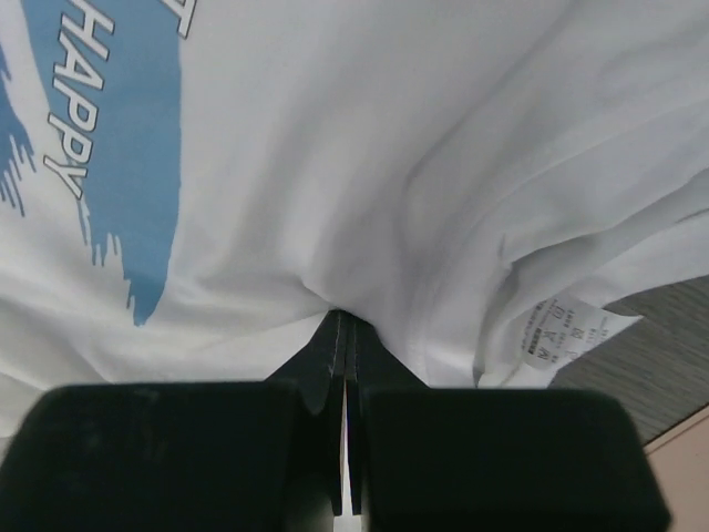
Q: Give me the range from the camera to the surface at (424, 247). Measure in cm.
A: I'd estimate 13.7 cm.
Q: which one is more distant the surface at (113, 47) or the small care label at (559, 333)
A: It's the small care label at (559, 333).
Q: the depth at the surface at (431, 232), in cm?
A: Somewhere near 13.4 cm.
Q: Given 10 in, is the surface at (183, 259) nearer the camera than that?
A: Yep
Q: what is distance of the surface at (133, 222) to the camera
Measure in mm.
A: About 139 mm.
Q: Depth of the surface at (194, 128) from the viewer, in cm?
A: The depth is 12.0 cm.
